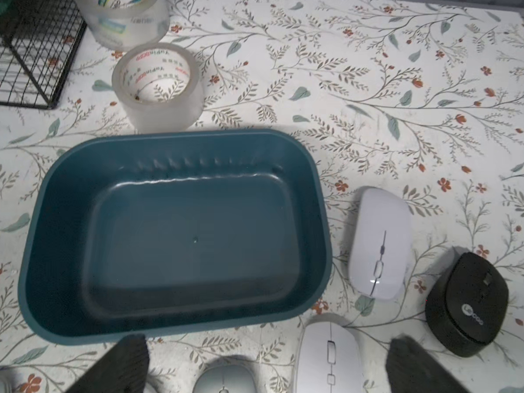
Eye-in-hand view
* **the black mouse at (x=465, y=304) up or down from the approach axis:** down
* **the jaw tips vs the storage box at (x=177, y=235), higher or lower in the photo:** lower
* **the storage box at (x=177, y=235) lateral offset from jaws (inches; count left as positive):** +4.0
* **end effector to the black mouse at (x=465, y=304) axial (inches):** 5.6
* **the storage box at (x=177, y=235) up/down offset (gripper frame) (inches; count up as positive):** -3.7
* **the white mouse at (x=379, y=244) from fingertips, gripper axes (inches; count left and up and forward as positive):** -4.2, -3.9, +7.2
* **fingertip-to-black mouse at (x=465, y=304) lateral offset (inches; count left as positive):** -7.2
